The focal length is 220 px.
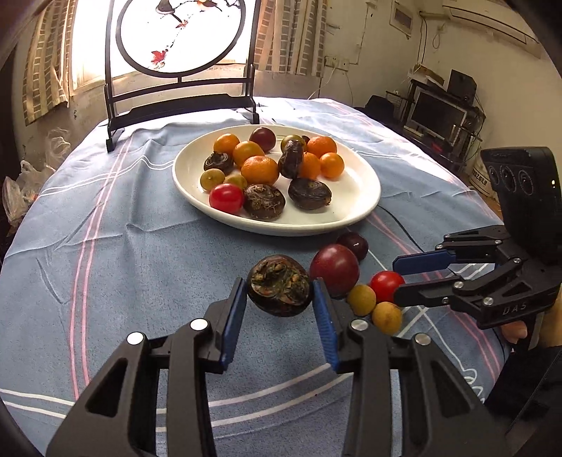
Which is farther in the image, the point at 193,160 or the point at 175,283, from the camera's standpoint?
the point at 193,160

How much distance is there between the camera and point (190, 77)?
867 mm

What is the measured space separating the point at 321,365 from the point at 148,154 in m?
0.35

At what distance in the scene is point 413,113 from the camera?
4.144 feet

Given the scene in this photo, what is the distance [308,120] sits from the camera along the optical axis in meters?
0.53

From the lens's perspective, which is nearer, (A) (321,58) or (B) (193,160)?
(B) (193,160)

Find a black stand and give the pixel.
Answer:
(179, 53)

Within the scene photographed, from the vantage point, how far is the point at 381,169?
354 millimetres

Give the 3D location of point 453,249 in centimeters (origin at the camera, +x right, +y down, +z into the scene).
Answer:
(15.7, 1.6, 14.6)

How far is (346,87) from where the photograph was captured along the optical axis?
119.3 centimetres

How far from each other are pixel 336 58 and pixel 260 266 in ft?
4.97

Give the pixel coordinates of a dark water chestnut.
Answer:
(279, 285)

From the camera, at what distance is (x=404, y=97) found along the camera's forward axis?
1.25 meters

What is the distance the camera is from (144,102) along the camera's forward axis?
840mm

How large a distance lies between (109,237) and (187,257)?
0.324ft

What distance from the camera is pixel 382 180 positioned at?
0.32 metres

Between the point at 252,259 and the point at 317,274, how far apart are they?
58 millimetres

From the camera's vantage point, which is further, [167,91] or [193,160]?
[167,91]

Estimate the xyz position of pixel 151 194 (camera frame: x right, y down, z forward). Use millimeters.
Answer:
(-155, -45, 229)
